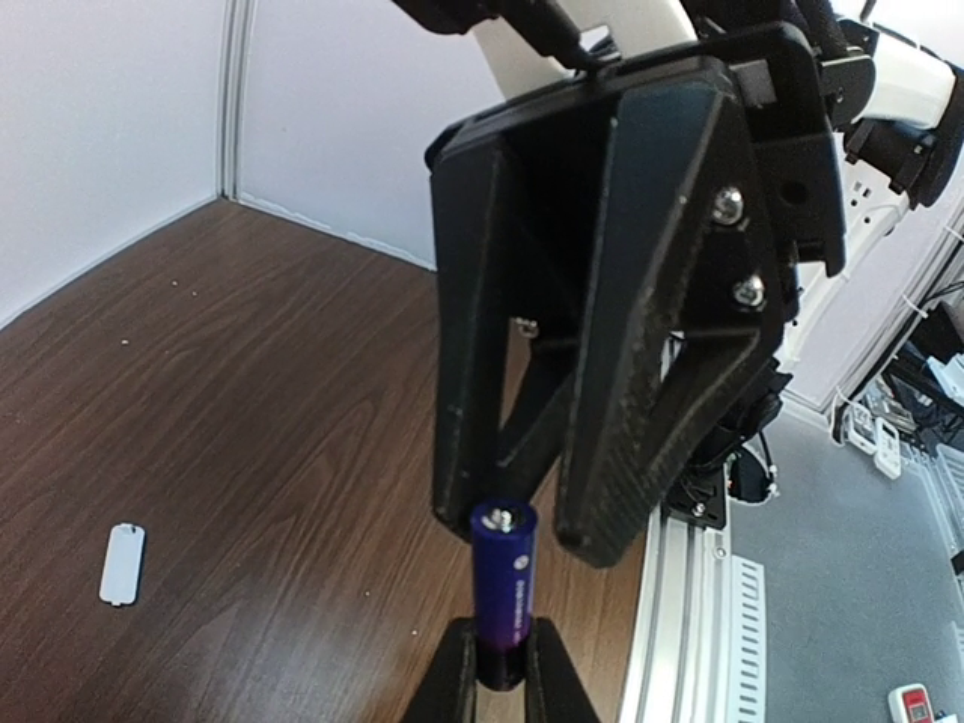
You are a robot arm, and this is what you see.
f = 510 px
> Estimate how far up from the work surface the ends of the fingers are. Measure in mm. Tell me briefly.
The tips are 238 millimeters up.
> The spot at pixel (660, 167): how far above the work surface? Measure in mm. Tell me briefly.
It's 320 millimeters up.
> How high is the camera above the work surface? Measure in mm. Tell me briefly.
It's 336 millimeters up.
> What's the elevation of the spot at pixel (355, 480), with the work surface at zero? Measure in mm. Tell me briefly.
It's 0 millimeters up.
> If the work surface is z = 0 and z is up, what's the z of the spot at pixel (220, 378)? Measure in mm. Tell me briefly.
Its height is 0 millimeters.
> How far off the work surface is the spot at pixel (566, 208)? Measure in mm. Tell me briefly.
It's 297 millimeters up.
